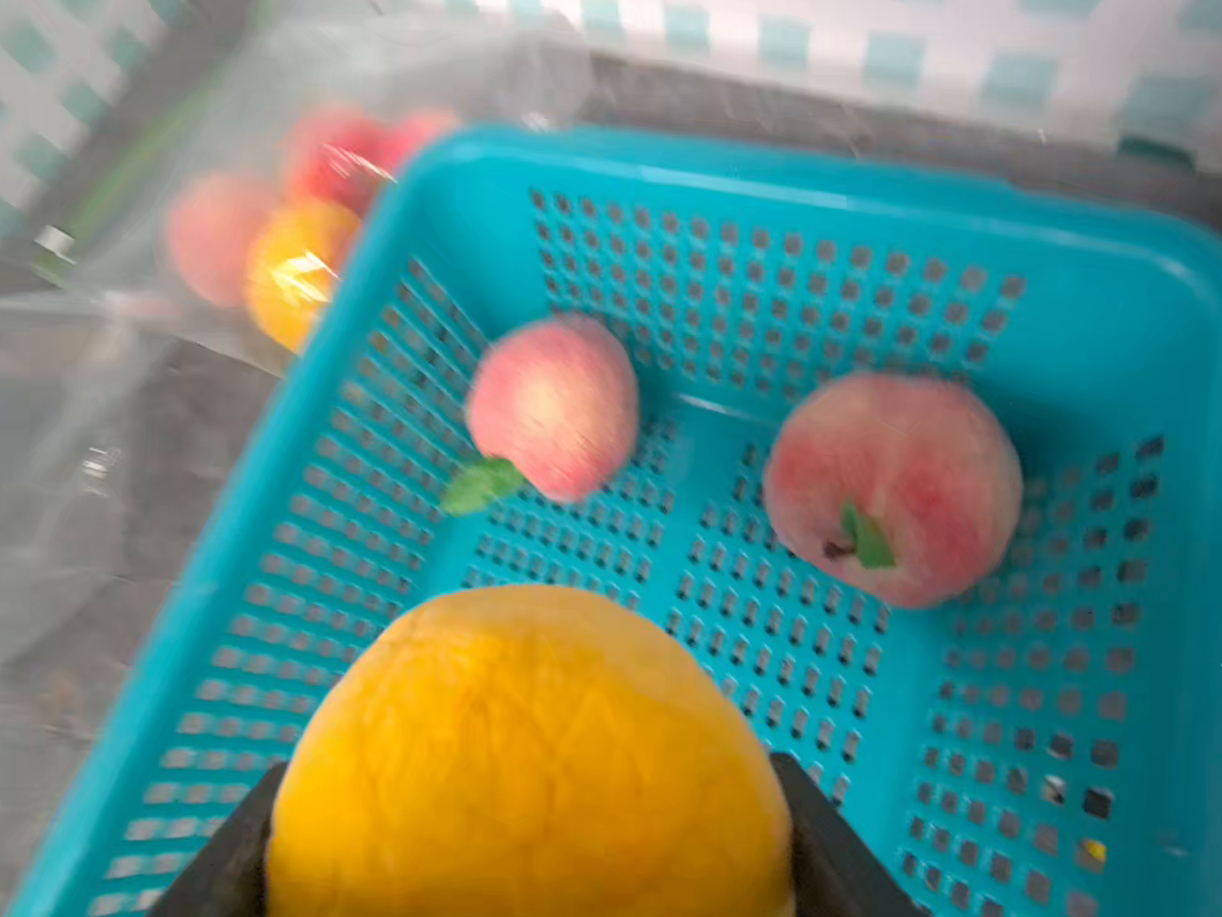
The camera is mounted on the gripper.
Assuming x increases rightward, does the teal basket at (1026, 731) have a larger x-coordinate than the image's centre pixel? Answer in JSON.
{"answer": "yes"}
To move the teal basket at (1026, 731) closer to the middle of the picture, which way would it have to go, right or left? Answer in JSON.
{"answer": "left"}
